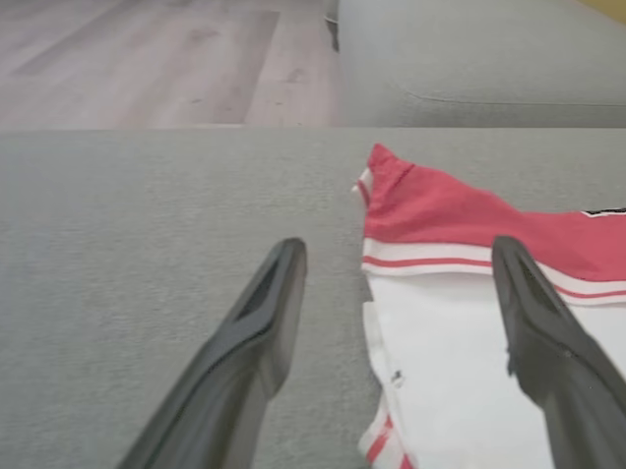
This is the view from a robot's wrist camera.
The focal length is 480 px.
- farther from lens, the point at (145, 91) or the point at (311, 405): The point at (145, 91)
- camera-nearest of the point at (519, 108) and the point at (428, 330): The point at (428, 330)
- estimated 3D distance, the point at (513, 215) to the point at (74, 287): 21.9 cm
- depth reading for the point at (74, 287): 25.5 cm
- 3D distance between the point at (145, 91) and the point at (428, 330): 140.9 cm
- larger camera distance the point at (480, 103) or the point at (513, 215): The point at (480, 103)
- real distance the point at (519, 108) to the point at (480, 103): 5.0 cm
